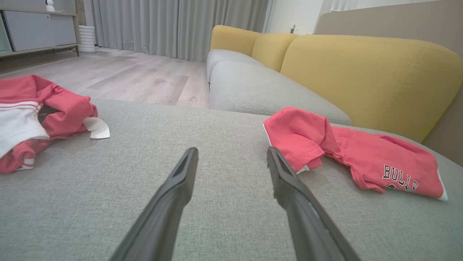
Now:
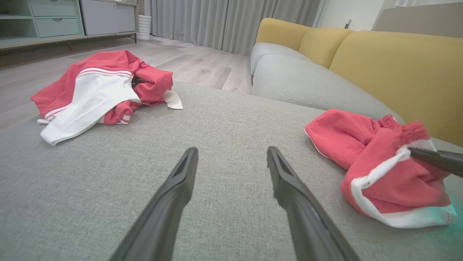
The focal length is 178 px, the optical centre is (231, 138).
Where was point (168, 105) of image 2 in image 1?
[91, 134]
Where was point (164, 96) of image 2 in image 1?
[86, 125]
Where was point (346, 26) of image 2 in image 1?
[291, 31]
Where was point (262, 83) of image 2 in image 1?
[216, 91]
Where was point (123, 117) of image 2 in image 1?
[25, 161]
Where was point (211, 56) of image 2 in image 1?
[165, 65]
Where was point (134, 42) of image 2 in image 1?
[76, 55]
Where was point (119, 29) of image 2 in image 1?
[56, 41]
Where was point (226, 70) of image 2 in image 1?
[183, 79]
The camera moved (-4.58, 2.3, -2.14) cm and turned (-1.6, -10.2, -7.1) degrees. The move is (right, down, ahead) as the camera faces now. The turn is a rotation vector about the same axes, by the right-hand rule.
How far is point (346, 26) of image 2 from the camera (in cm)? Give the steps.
In image 1: (291, 31)
Lens distortion: small
Without the rotation = (291, 31) rotated by (1.6, 10.2, 7.1) degrees = (345, 25)
Shift in x = 345 - 346 = -1 px, too small to triangulate
Estimated depth ≈ 195.6 cm
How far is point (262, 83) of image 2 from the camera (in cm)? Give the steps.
In image 1: (216, 91)
Lens distortion: small
Without the rotation = (216, 91) rotated by (1.6, 10.2, 7.1) degrees = (254, 86)
Shift in x = 254 - 262 = -8 px, too small to triangulate
Estimated depth ≈ 93.3 cm
